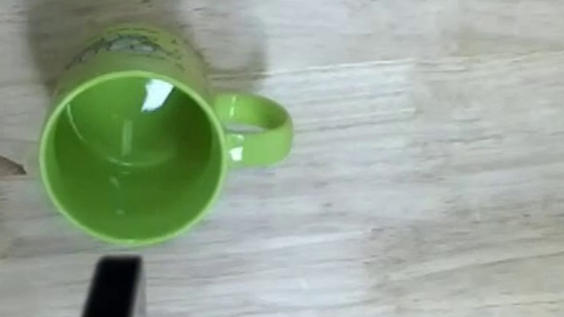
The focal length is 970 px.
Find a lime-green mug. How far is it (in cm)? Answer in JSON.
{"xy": [144, 135], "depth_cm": 52.8}
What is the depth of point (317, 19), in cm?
51.9
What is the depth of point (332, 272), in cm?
58.0
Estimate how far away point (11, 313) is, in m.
0.570
